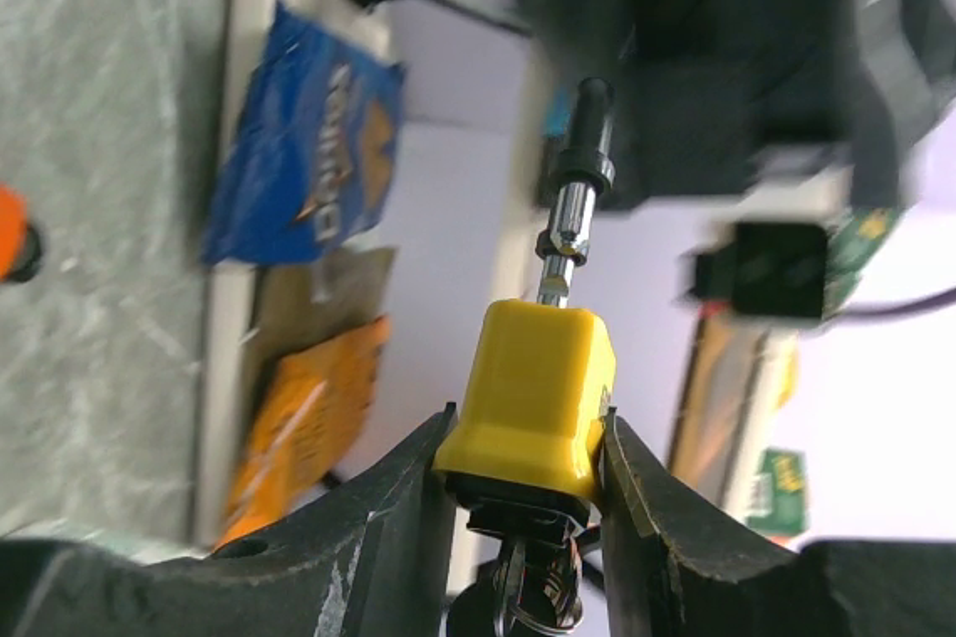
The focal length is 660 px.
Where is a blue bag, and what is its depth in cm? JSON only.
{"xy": [302, 138], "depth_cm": 46.5}
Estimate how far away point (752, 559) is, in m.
0.073
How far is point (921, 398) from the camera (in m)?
0.964
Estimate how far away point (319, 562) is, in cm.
6.9
